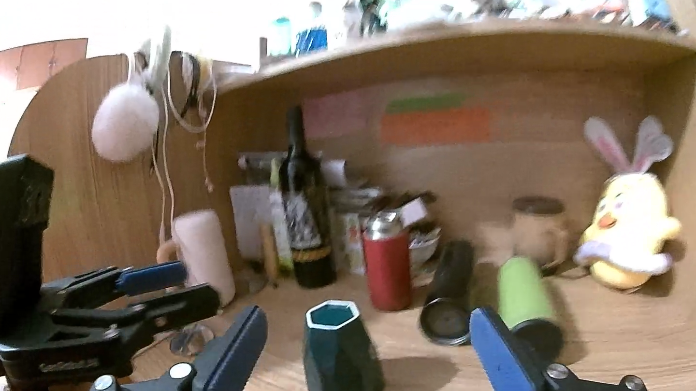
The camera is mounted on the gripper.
If this photo were flipped top-to-bottom, would the dark green cup located at (344,374) be to the left or right of the yellow plush chick located at (620,245)?
=> Left.
Wiping the photo from its right edge toward its left edge, which gets reached sooner, the yellow plush chick located at (620,245) or the red flask located at (384,239)?
=> The yellow plush chick.
